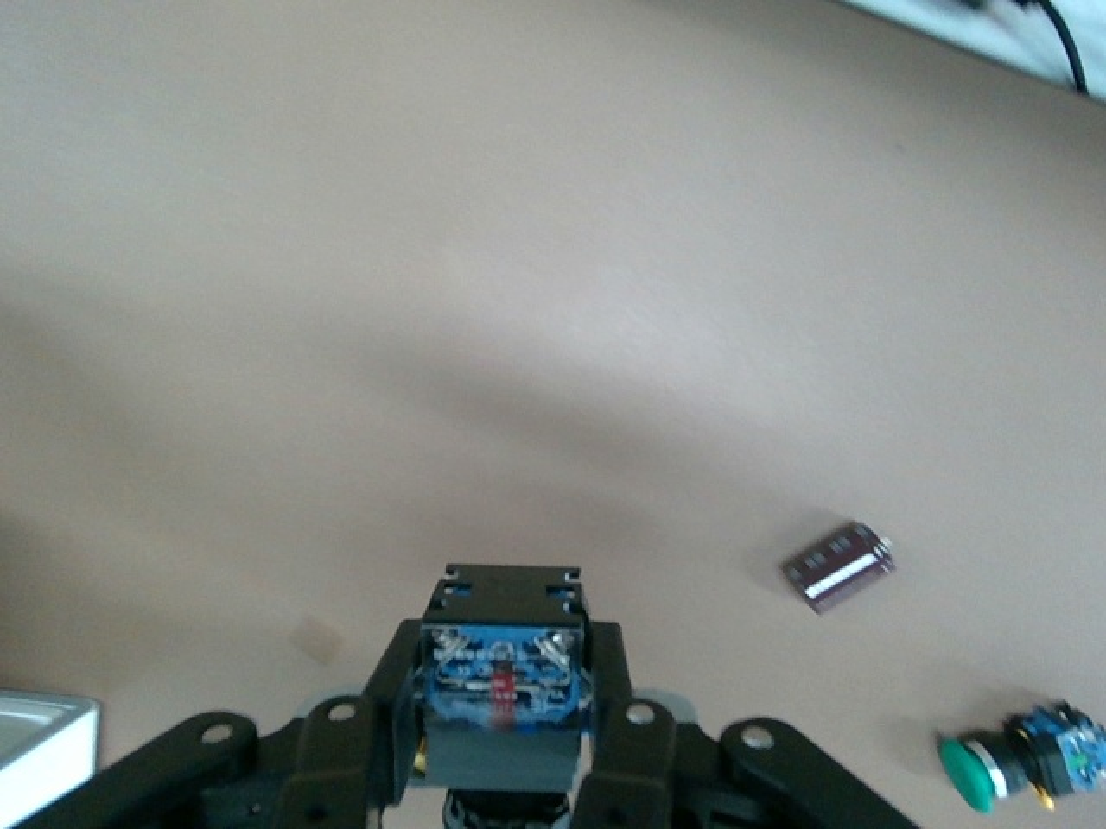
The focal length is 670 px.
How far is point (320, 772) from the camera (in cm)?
10.0
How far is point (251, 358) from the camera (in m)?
0.404
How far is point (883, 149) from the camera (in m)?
0.364
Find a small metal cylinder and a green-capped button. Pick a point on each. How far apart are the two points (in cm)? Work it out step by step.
Small metal cylinder: pixel (837, 569), depth ≈ 36.5 cm
Green-capped button: pixel (1003, 771), depth ≈ 36.7 cm
Offset in the image plane ≈ 14.7 cm
Depth offset = 36.7 − 36.5 = 0.2 cm
Distance = √(offset in the image plane² + depth offset²) = √(14.7² + 0.2²) = 14.7 cm
